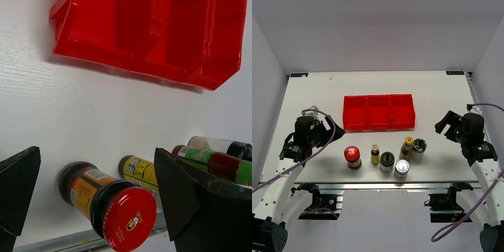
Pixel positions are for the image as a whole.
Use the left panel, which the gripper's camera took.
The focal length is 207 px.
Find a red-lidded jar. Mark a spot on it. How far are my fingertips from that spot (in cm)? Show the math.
Where the fingertips would meet: at (96, 151), depth ≈ 14.9 cm
Red-lidded jar: at (107, 201), depth ≈ 20.3 cm
Ahead = object depth − fingertip depth = 20.3 − 14.9 = 5.4 cm
Right of the fingertips ≈ 1.0 cm
Down from the fingertips ≈ 5.6 cm
Total distance = √(ahead² + right² + down²) = √(5.4² + 1.0² + 5.6²) = 7.8 cm
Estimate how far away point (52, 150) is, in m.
0.29
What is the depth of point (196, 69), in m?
0.36
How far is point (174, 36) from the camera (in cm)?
37.6
